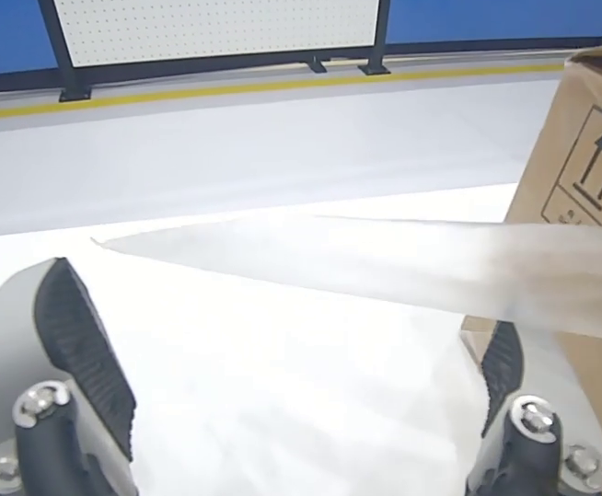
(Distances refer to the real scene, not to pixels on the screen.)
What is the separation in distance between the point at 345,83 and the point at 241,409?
2244 mm

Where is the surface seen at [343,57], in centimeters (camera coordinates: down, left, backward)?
(-100.3, -22.5, -236.1)

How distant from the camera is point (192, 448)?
0.692ft

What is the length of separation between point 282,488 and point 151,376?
9.6 centimetres

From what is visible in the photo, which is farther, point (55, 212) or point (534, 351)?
point (55, 212)

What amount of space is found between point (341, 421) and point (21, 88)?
230.6cm

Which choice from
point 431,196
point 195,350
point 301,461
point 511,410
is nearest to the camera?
point 511,410

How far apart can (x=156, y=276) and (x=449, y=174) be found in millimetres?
1549

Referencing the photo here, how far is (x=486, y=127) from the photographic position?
1.981 meters

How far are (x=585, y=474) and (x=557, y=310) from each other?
42 mm

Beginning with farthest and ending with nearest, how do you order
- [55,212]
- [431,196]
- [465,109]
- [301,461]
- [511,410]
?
[465,109] > [55,212] > [431,196] > [301,461] > [511,410]

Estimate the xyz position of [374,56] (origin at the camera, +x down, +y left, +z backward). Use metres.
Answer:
(-1.015, -0.387, -2.379)

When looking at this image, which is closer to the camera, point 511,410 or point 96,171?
point 511,410

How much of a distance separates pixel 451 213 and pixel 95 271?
0.902ft

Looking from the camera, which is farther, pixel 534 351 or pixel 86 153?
pixel 86 153

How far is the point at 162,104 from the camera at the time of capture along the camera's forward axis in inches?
79.09

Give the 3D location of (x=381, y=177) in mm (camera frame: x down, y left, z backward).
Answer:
(-259, -296, -1632)

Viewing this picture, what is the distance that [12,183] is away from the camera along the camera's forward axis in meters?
1.510

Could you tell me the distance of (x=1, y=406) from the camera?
0.079m

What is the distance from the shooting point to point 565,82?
0.169 meters

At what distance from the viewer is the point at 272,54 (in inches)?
88.02

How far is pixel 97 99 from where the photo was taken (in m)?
2.015

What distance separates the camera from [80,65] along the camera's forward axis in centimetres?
198.9
